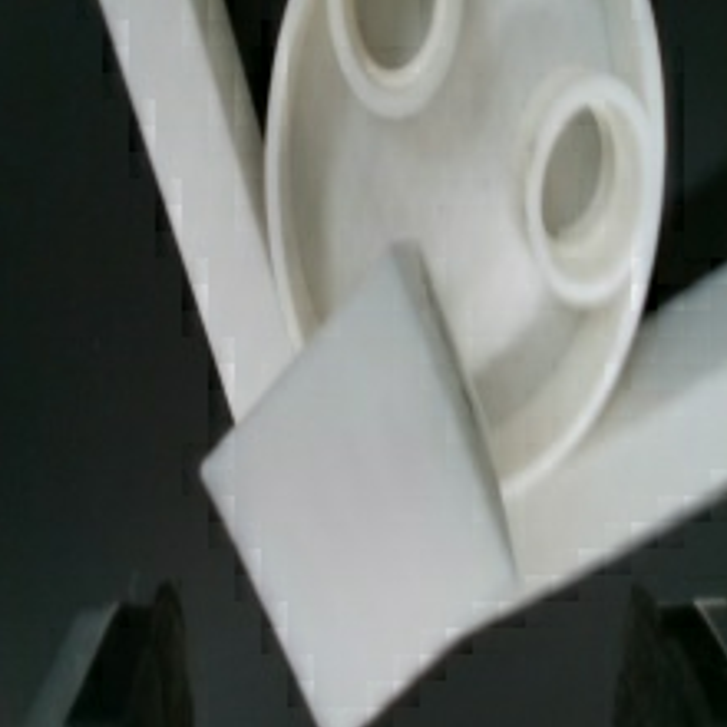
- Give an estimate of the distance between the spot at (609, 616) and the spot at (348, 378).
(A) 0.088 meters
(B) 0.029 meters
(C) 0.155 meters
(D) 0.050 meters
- (C) 0.155 meters
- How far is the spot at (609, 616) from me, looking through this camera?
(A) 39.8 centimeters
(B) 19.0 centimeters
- (B) 19.0 centimeters
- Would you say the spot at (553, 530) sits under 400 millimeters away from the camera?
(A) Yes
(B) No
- (A) Yes
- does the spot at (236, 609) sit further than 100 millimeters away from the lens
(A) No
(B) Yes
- (B) Yes
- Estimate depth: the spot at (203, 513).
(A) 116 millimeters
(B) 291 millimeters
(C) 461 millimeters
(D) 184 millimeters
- (D) 184 millimeters
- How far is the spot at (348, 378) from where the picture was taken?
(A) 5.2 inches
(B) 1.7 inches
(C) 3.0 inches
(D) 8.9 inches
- (C) 3.0 inches
